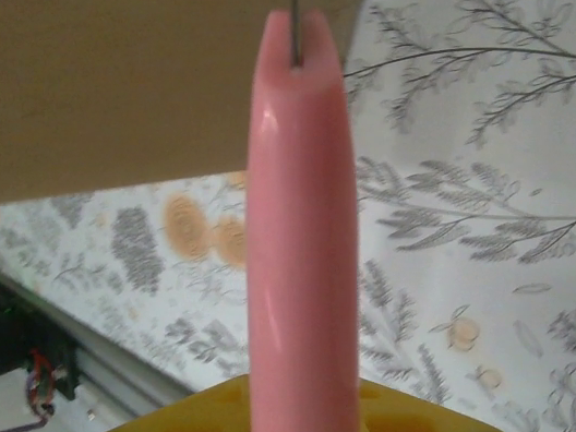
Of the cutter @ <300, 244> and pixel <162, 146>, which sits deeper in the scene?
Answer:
Pixel <162, 146>
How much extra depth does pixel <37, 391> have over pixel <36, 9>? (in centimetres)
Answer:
34.8 cm
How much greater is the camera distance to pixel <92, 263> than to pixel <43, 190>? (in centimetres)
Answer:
23.4 cm
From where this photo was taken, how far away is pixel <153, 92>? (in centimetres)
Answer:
10.7 cm
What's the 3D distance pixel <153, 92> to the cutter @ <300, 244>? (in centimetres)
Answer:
7.8 cm
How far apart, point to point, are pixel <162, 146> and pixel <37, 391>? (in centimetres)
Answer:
43.1 cm
